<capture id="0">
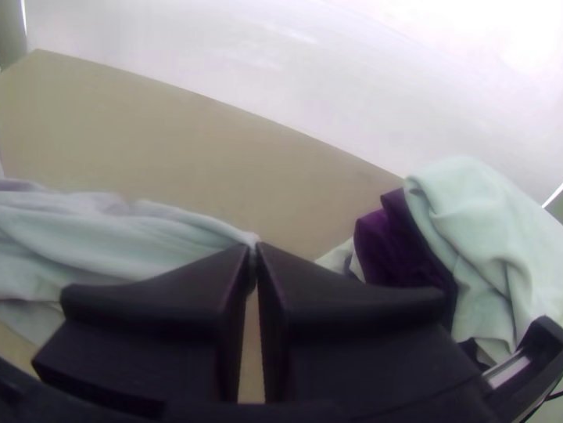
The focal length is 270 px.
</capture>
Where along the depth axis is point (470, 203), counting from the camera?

Around 170 mm

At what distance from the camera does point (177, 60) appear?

Around 500 mm

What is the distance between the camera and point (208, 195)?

Around 331 mm

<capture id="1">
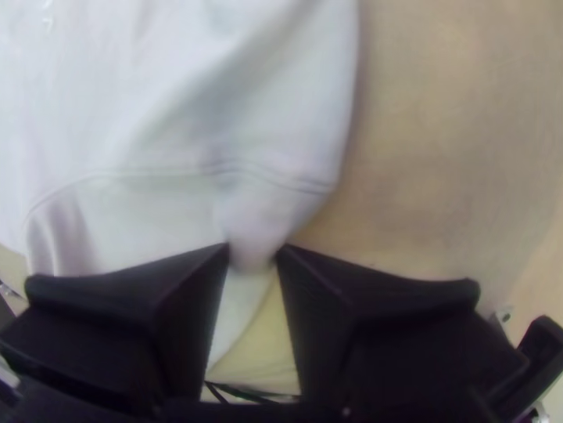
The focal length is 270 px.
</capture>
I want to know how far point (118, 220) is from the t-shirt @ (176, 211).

Around 37 mm

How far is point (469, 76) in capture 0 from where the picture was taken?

Around 373 mm

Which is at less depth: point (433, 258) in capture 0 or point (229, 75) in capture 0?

Point (433, 258) in capture 0

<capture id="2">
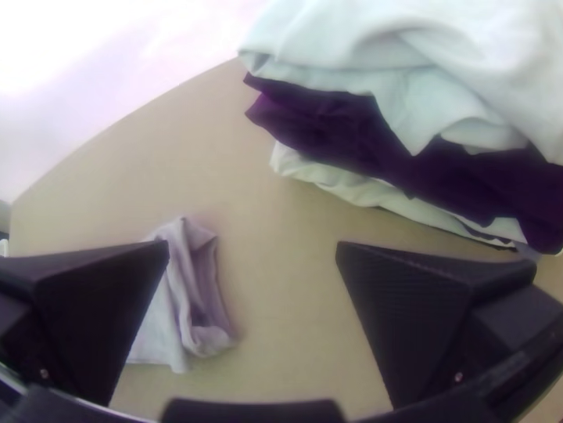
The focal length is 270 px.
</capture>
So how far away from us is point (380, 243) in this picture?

Around 266 mm

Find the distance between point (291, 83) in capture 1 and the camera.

Around 84 mm

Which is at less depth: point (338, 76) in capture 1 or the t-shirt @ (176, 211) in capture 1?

Point (338, 76) in capture 1

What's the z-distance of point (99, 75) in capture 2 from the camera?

Around 423 mm

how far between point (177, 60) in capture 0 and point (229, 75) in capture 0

Around 135 mm

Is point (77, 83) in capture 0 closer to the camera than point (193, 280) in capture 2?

No

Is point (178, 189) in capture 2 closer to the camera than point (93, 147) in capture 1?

No

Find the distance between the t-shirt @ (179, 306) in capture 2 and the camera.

Around 254 mm

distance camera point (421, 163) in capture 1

Around 97 mm

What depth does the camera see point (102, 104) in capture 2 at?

Around 494 mm

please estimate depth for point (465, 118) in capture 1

Around 86 mm

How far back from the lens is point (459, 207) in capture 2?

Around 175 mm

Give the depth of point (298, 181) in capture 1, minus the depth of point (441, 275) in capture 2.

43 mm

